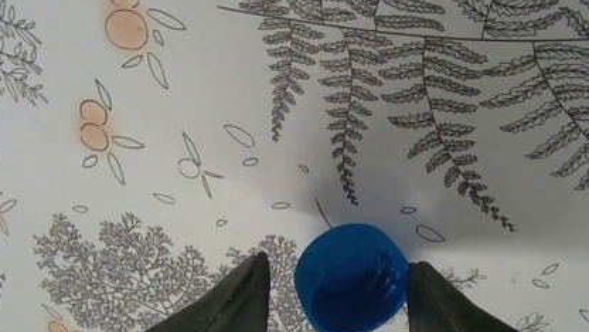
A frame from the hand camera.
the blue cap located at column 351, row 270 grasp width: 0.03 metres.
